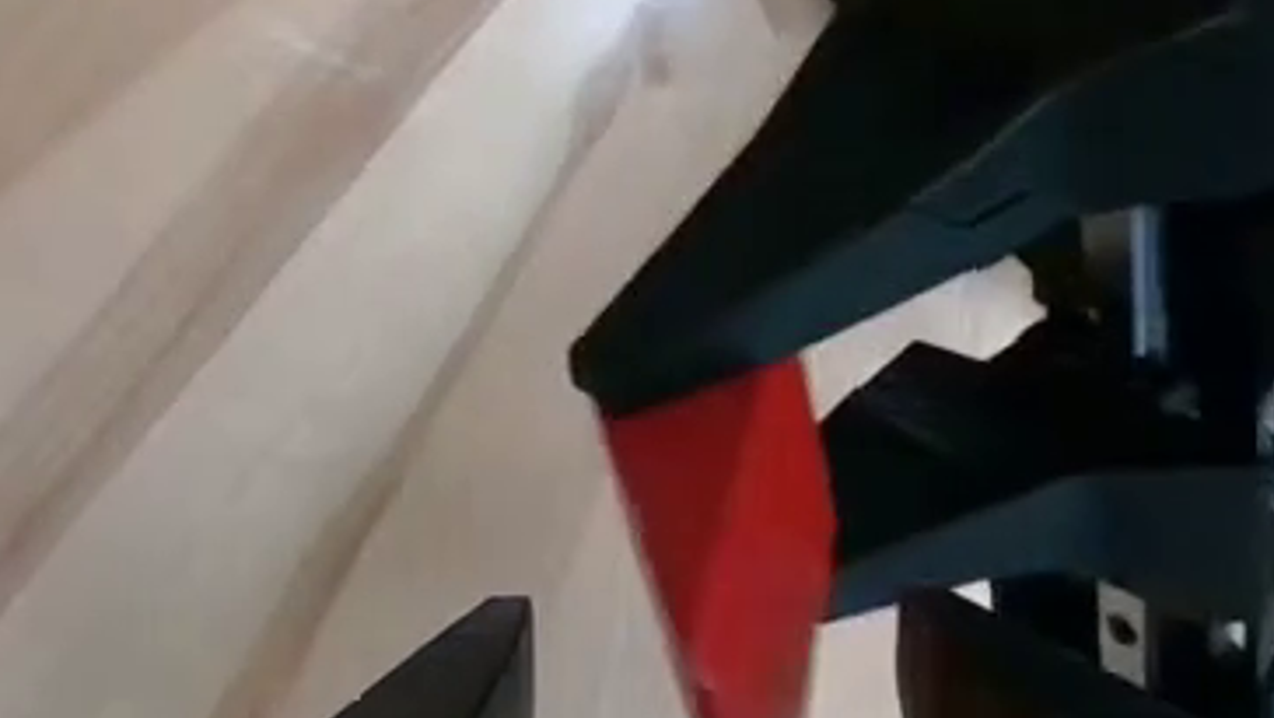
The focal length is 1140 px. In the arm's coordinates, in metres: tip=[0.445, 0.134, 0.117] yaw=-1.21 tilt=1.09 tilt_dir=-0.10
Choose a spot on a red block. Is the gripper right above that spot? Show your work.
Red block: pixel (719, 457)
Going straight down, the gripper lands at: (703, 633)
Error right in the image ≈ -0.007 m
Error up in the image ≈ 0.013 m
Image right, in the arm's axes = (cos(yaw), sin(yaw)) = (cos(-1.21), sin(-1.21)) = (0.353, -0.936)
Image up, in the arm's axes = (-sin(yaw), cos(yaw)) = (0.936, 0.353)
Move = error right * image right + error up * image up = -0.007 * (0.353, -0.936) + 0.013 * (0.936, 0.353) = (0.010, 0.011) m
New position = tip + move = (0.445, 0.134) + (0.010, 0.011) = (0.455, 0.145) m
Length of the move = sqrt(0.010^2 + 0.011^2) = 0.015 m
Lined up (within 0.02 m)? 0.015 < 0.02, so yes
